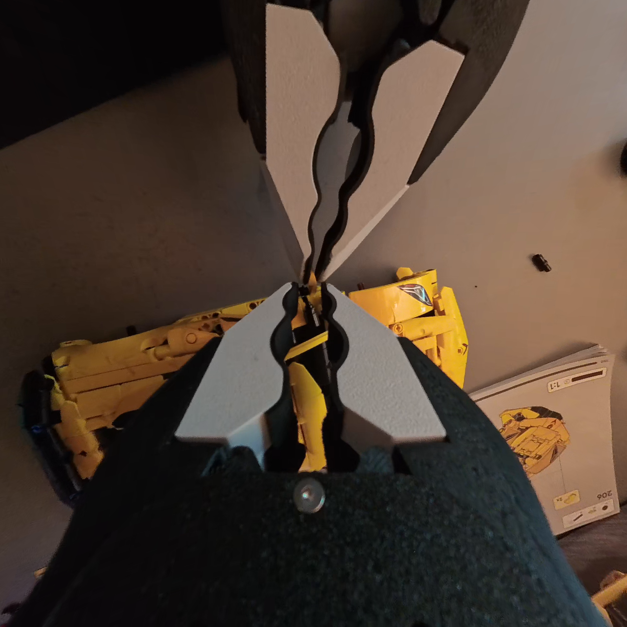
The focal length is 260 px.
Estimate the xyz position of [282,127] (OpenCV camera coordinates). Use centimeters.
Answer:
(-1.1, -6.7, 9.4)

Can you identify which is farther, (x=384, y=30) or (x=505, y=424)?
(x=505, y=424)

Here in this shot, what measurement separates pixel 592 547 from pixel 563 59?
0.418m

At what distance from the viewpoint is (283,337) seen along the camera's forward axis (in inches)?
4.00

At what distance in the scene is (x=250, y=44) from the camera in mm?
81

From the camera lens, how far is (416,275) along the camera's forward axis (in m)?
0.172

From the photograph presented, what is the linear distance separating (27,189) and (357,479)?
245 mm

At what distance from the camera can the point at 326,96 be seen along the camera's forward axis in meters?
0.090

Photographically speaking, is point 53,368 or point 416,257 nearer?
point 53,368

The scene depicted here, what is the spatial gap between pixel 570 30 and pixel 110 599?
330 mm

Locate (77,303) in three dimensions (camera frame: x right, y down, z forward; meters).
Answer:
(-0.164, -0.007, 0.183)

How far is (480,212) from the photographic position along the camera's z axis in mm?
195

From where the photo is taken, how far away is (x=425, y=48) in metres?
0.084

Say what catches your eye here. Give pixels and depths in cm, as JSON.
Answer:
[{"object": "booklet", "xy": [560, 441], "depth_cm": 24.3}, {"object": "car", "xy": [101, 366], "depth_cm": 14.7}]

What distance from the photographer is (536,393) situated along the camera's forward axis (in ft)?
0.748

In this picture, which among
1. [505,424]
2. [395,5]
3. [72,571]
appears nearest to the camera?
[72,571]

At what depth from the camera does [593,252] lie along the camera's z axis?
8.23 inches

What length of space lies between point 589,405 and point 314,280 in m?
0.280
